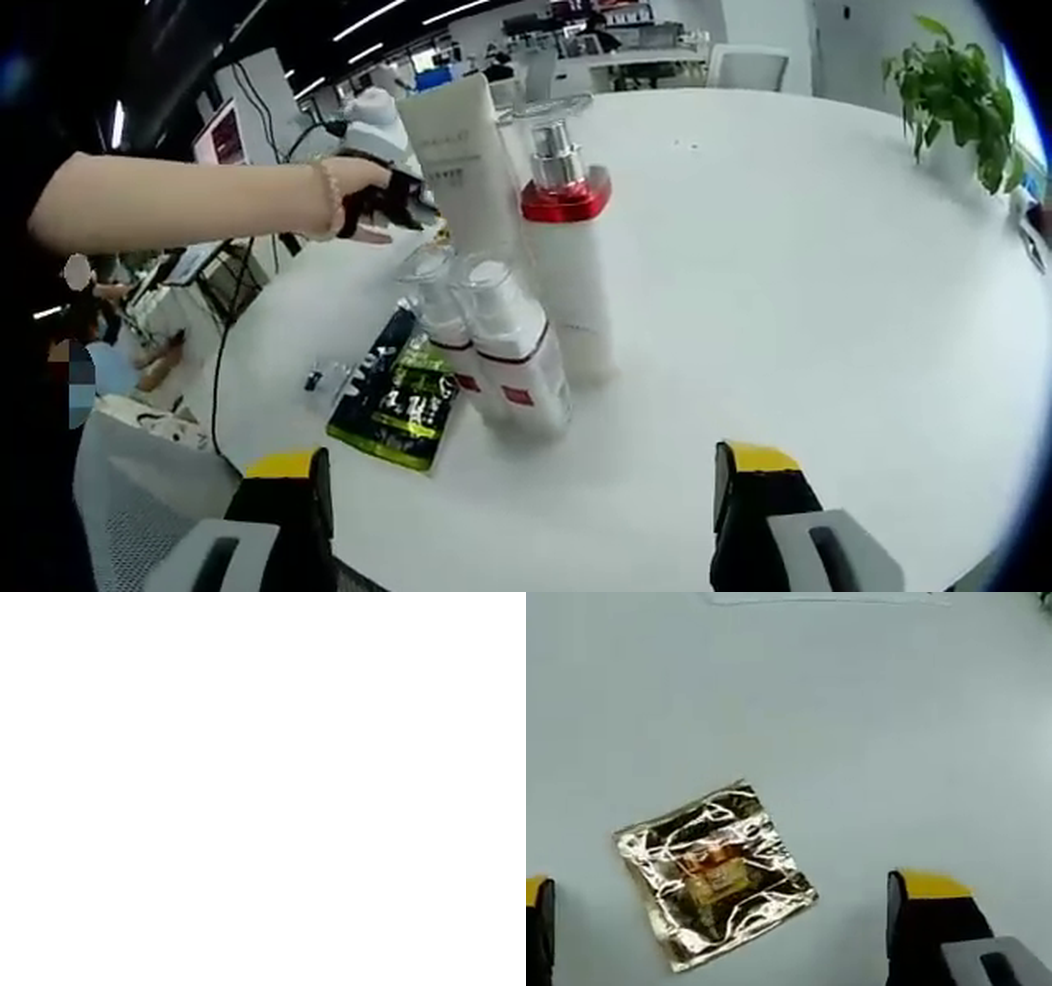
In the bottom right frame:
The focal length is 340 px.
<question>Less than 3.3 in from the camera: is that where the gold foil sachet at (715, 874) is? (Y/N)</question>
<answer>N</answer>
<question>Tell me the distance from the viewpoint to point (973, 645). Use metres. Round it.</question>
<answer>0.30 m</answer>
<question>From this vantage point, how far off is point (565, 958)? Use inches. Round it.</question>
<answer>4 in</answer>
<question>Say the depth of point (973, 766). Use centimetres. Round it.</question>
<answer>21 cm</answer>
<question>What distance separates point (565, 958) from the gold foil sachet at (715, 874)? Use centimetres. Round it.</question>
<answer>8 cm</answer>
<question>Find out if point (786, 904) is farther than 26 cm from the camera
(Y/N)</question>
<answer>N</answer>
